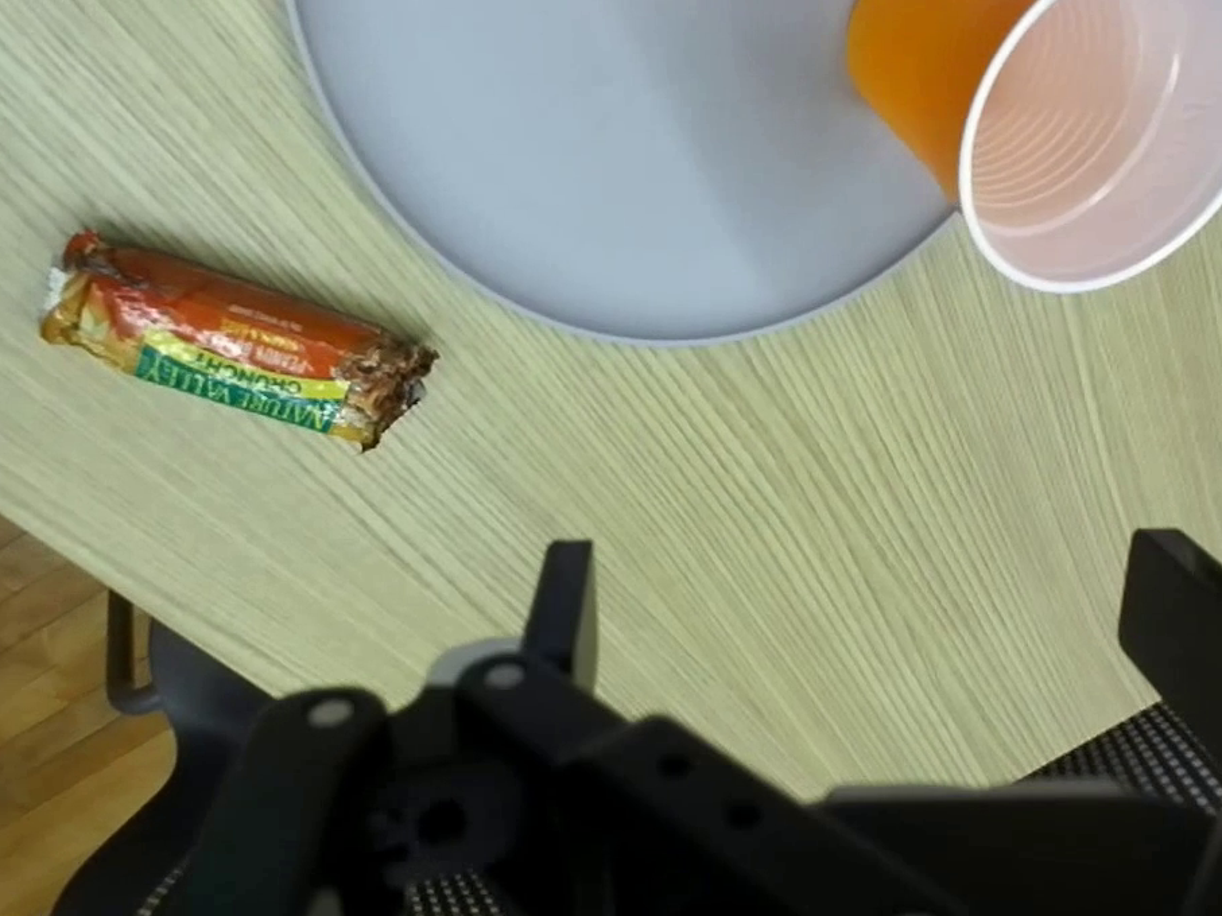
In the real world, how wide is the Nature Valley granola bar?
Answer: Around 1.7 inches
How far away from the viewer does the Nature Valley granola bar sit?
Answer: Around 13.1 inches
